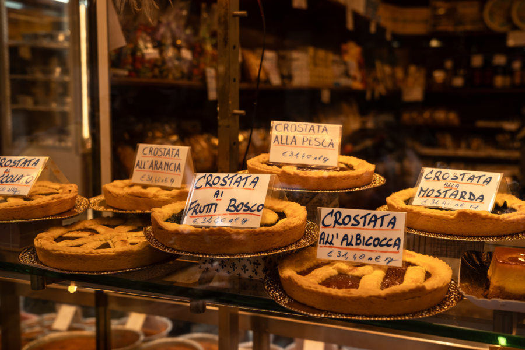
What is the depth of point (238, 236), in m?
0.956
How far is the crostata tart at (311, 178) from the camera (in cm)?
125.7
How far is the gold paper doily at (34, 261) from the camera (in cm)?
106.1
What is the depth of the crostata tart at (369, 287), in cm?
86.3
